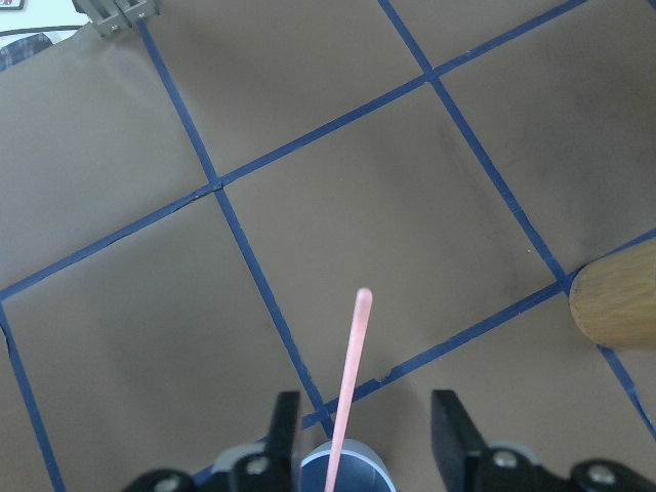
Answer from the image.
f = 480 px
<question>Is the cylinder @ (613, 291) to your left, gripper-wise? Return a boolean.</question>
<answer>false</answer>
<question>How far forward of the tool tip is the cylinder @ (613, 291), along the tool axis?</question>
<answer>about 19.1 cm</answer>
